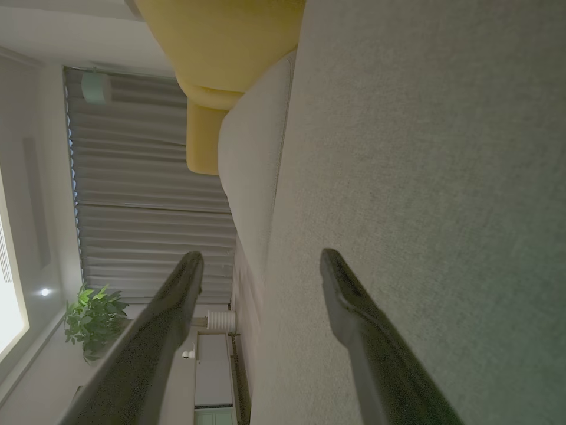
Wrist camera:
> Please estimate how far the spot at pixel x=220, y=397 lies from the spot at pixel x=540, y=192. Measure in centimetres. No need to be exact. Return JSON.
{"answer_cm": 279}
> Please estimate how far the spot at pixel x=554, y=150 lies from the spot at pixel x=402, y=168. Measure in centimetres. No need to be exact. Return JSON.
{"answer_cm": 7}
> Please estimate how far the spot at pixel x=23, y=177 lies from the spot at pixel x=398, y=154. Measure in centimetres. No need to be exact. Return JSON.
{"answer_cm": 392}
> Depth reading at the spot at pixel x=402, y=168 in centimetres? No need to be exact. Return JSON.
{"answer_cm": 16}
